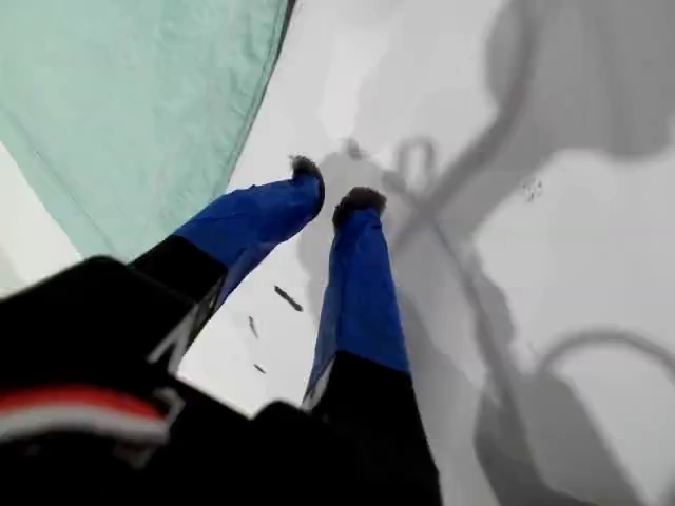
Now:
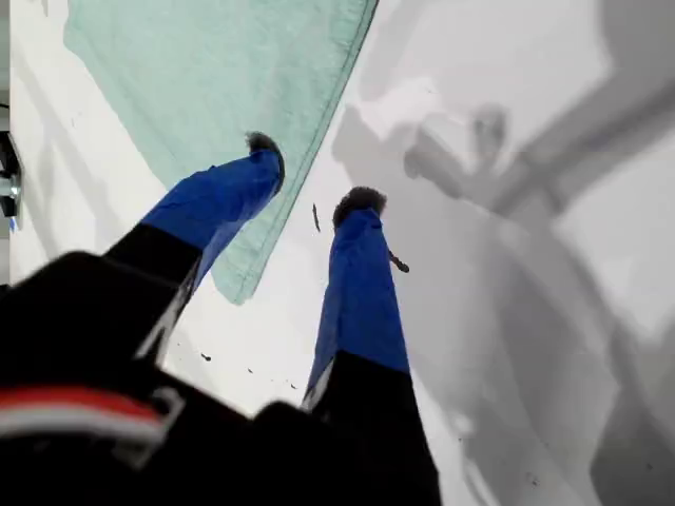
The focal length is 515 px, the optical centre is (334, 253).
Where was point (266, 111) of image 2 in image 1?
[171, 165]
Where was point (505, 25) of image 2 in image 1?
[366, 103]
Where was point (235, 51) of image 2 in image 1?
[141, 112]
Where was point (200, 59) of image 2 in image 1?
[107, 118]
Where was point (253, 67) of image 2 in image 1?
[159, 127]
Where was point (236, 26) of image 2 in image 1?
[142, 91]
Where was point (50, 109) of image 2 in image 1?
out of view
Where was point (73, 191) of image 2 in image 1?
out of view
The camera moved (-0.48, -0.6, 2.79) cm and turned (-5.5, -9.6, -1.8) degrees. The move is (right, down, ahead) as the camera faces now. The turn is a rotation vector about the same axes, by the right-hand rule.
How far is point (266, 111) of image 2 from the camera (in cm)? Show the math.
In image 1: (171, 165)
Lens distortion: small
Corrected for the turn = (171, 165) rotated by (5.5, 9.6, 1.8) degrees = (263, 114)
Shift in x = 263 − 266 = -3 px, too small to triangulate
Estimated depth ≈ 22.8 cm
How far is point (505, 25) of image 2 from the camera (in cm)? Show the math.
In image 1: (366, 103)
Lens distortion: small
Corrected for the turn = (366, 103) rotated by (5.5, 9.6, 1.8) degrees = (463, 45)
Shift in x = 463 − 505 = -42 px
Pixels from centre = 463 − 334 = 129 px
Depth = (focal length × move right − pixels from centre × move ahead) / shift = (515 × (-0.48) − 129 × 2.79) / (-42) = (-247.2 − 359.91) / (-42) = -607.11 / (-42) = 14.5 cm
